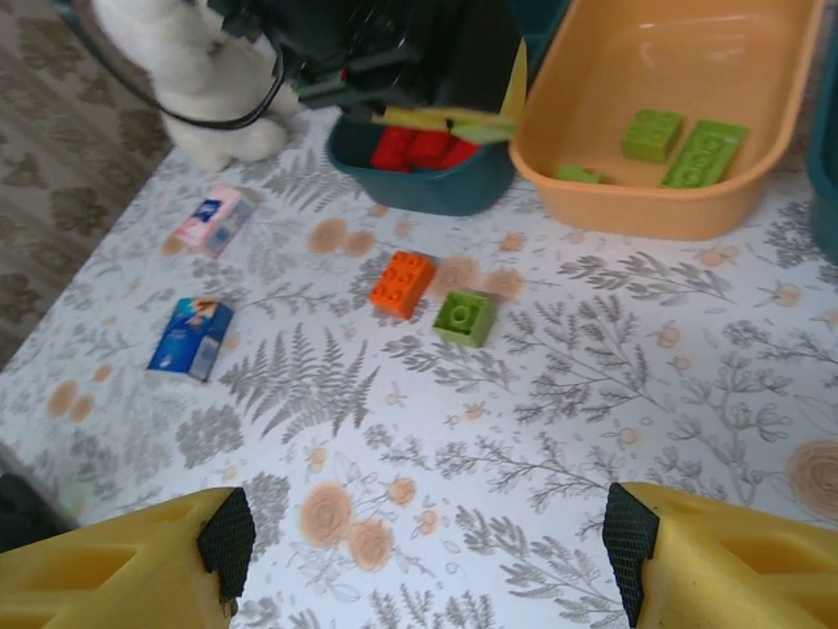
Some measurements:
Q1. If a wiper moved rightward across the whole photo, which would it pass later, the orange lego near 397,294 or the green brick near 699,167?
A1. The green brick.

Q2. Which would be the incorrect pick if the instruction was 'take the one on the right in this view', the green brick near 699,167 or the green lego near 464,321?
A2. The green lego.

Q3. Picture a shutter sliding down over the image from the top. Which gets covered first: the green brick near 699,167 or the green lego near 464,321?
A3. The green brick.

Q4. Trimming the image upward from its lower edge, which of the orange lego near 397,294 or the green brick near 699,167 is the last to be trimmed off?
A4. The green brick.

